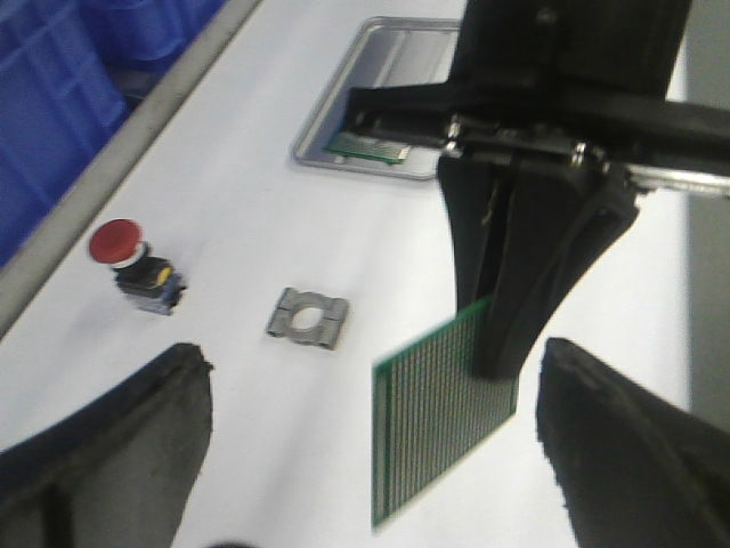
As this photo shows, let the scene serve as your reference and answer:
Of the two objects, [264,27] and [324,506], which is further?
[264,27]

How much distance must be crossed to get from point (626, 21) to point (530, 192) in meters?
0.05

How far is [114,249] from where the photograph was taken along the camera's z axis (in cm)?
38.3

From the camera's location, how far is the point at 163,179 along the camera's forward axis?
54.1 centimetres

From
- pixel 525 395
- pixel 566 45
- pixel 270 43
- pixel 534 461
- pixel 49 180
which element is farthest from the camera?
pixel 270 43

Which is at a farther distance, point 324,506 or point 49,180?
point 49,180

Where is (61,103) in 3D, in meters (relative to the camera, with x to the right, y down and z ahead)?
(-0.255, -0.122, 0.472)

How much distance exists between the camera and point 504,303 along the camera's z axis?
0.17 meters

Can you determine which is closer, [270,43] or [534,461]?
[534,461]

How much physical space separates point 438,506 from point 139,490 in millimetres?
270

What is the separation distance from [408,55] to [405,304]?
0.31 m

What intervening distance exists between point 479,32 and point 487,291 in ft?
0.26

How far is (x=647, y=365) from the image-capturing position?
13.67 inches

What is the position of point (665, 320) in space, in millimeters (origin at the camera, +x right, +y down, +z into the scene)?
(193, 46, 363)

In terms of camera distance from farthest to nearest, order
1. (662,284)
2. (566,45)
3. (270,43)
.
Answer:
1. (270,43)
2. (662,284)
3. (566,45)

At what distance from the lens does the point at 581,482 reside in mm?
94

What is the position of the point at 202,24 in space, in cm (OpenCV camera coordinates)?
(-18.6, -25.6, 64.3)

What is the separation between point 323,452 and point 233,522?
65 millimetres

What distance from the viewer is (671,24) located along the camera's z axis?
151 mm

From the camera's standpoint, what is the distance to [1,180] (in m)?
0.44

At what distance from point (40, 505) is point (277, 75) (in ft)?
1.97

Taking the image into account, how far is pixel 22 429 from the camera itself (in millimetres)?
397

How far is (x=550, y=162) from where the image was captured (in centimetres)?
15.7
